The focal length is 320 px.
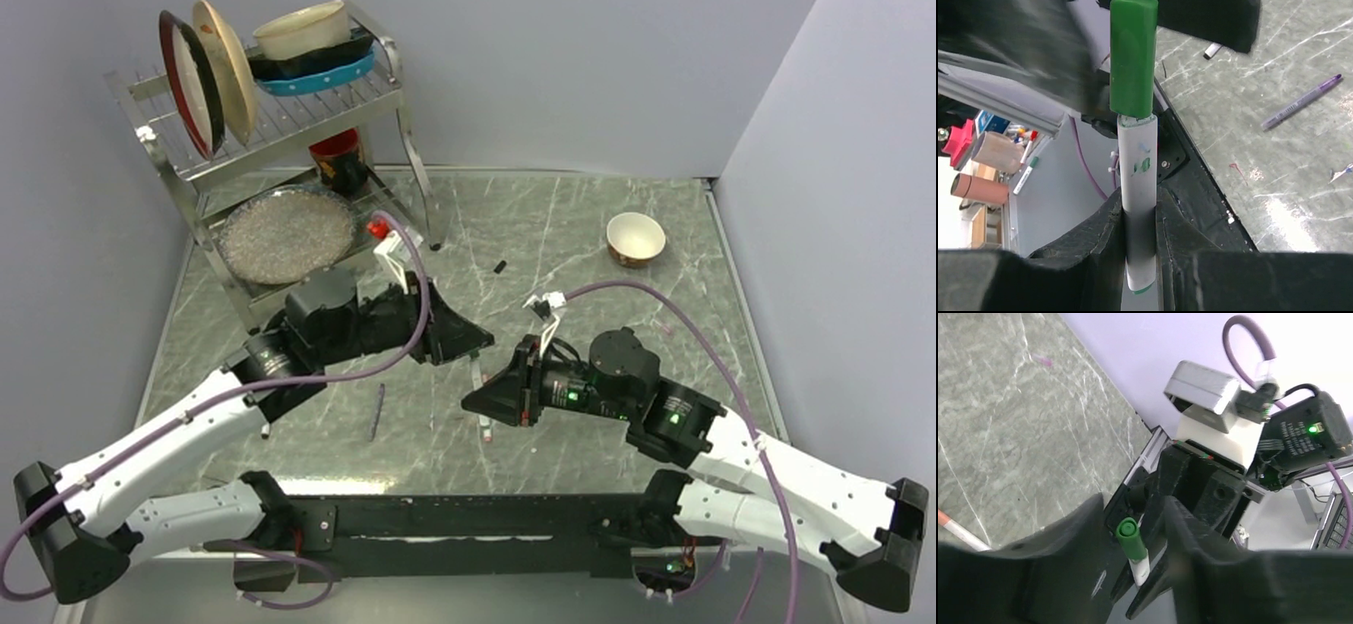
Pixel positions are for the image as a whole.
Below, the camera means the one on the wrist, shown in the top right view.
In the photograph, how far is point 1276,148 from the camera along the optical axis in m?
0.385

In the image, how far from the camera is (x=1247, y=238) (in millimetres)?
375

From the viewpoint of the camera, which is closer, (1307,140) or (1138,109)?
(1138,109)

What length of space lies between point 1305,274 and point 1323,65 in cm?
41.6

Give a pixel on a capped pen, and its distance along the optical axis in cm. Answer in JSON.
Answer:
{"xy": [1137, 205], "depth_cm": 11.0}

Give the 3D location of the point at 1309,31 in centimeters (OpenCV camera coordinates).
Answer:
(21.3, -16.2, 40.4)

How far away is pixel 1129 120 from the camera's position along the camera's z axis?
0.092m

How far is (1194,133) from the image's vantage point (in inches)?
19.22

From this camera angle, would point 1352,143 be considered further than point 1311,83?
No

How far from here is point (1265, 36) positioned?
1.478 ft

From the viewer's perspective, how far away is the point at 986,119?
105.5 centimetres

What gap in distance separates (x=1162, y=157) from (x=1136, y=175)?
40.5 cm

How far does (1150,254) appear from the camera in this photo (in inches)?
4.77

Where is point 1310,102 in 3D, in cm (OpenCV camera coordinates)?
(19.8, -6.4, 37.3)

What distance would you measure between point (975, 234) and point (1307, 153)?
241.2 centimetres

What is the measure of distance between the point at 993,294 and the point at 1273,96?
430mm

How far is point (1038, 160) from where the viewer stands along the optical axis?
2.759ft
